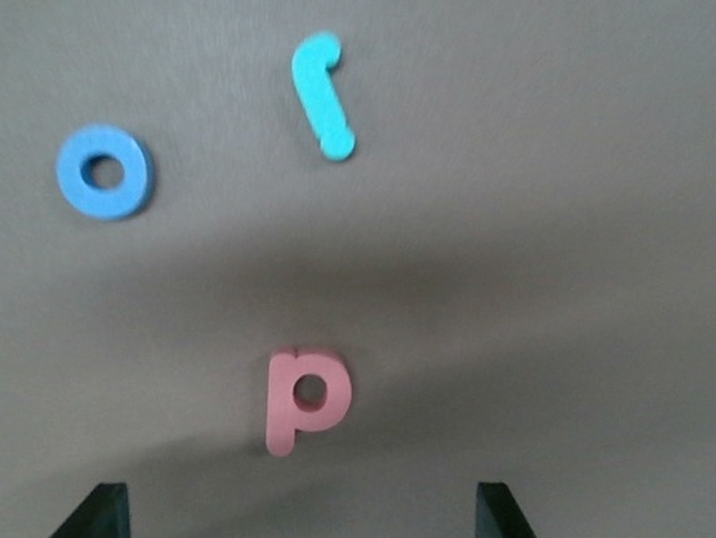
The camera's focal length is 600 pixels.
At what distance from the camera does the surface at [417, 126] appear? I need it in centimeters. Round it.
18 cm

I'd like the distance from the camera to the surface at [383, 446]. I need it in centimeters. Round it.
19 cm

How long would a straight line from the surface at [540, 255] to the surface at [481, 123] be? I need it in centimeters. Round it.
4 cm

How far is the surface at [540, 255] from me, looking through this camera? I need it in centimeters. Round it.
19 cm

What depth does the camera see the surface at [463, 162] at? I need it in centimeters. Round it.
18 cm

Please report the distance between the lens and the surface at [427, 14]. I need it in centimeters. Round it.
17 cm

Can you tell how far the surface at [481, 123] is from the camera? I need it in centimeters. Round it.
18 cm

